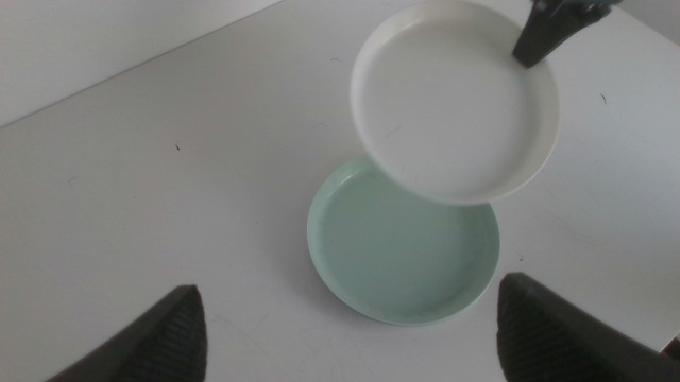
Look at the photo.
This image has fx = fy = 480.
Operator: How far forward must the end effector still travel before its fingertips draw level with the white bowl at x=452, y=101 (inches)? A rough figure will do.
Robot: The white bowl at x=452, y=101: 12 inches.
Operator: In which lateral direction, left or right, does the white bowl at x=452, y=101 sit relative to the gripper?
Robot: For the white bowl at x=452, y=101, it's right.
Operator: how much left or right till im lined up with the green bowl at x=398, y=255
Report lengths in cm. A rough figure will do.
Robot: Should be 6 centimetres to the right.
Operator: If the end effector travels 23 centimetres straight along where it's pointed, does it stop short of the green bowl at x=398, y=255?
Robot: yes
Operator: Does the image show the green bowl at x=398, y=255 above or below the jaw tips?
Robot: The green bowl at x=398, y=255 appears above the jaw tips in the image.
